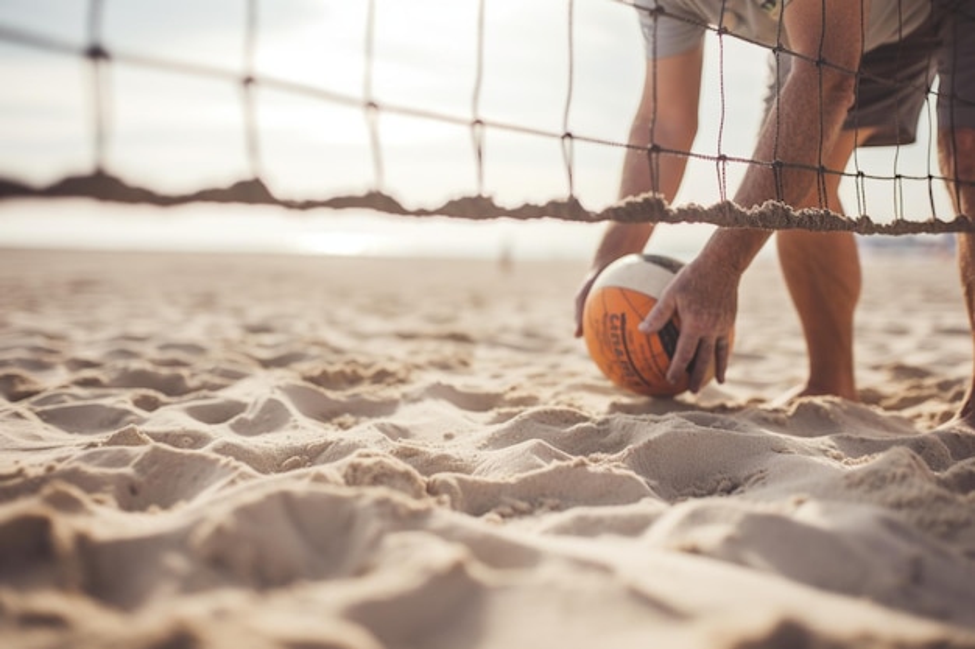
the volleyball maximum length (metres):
0.2
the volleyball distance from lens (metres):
1.3
